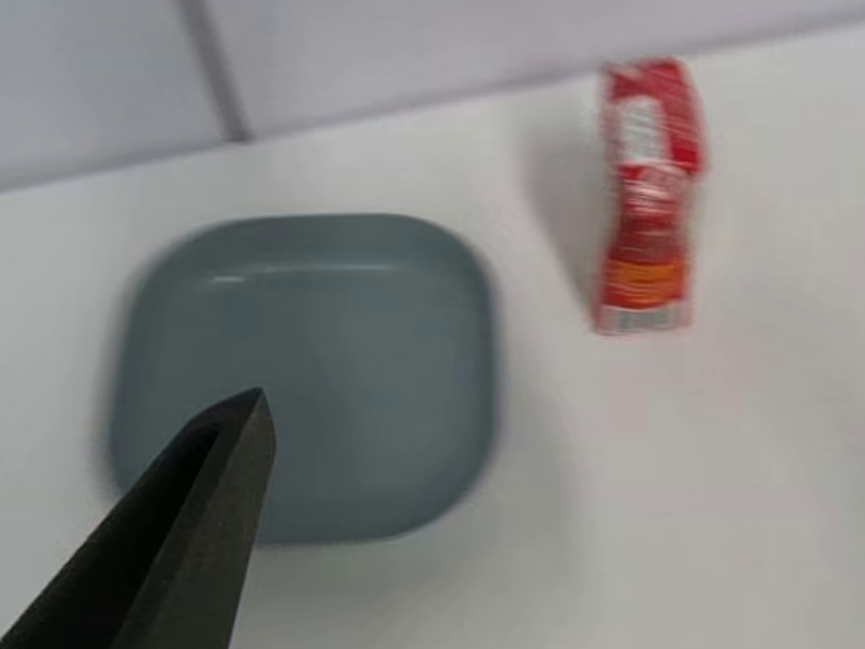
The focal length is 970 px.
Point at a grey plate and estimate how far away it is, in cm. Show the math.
Location: (324, 308)
Edges: (120, 379), (494, 379)
Size in pixels = 494 − 120 = 374 px
True size ≈ 14.3 cm
Distance from the camera = focal length × true size ÷ size in pixels = 970 × 14.3 ÷ 374 = 37.1 cm
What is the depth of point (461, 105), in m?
0.446
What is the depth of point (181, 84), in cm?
39.4
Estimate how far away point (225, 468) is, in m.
0.105
